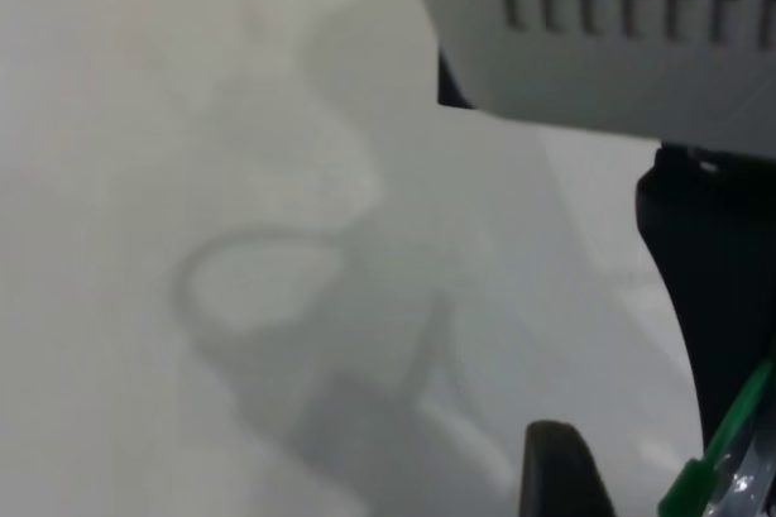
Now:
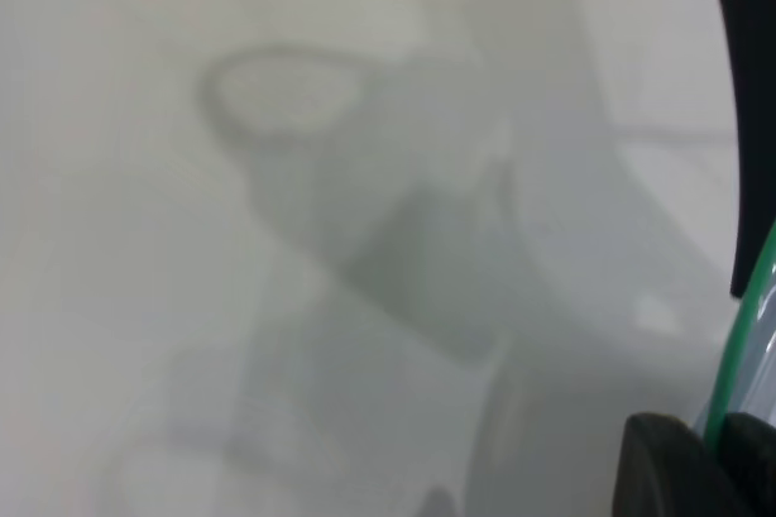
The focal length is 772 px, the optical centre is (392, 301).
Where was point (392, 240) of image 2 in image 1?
[297, 326]
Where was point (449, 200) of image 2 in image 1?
[354, 283]
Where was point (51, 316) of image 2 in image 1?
out of view
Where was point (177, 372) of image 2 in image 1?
[74, 468]
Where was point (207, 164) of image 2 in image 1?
[113, 258]
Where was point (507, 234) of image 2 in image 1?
[411, 315]
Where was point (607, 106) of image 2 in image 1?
[512, 185]
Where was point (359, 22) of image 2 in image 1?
[270, 110]
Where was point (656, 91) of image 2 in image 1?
[561, 168]
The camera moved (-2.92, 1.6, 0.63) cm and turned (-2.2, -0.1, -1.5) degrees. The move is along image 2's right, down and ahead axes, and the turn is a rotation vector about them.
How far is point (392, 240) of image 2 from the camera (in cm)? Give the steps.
In image 1: (297, 326)
Lens distortion: small
Corrected for the turn = (297, 326) rotated by (2.2, 0.1, 1.5) degrees = (298, 294)
Shift in x = 298 - 392 = -94 px
Pixels from centre = 298 - 392 = -94 px
Depth = (focal length * move right - pixels from centre * move ahead) / shift = (772 * (-2.92) - (-94) * 0.63) / (-94) = (-2254.24 - (-59.22)) / (-94) = -2195.02 / (-94) = 23.4 cm
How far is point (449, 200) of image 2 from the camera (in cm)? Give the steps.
In image 1: (354, 283)
Lens distortion: small
Corrected for the turn = (354, 283) rotated by (2.2, 0.1, 1.5) degrees = (356, 252)
Shift in x = 356 - 449 = -93 px
Pixels from centre = 356 - 392 = -36 px
Depth = (focal length * move right - pixels from centre * move ahead) / shift = (772 * (-2.92) - (-36) * 0.63) / (-93) = (-2254.24 - (-22.68)) / (-93) = -2231.56 / (-93) = 24.0 cm
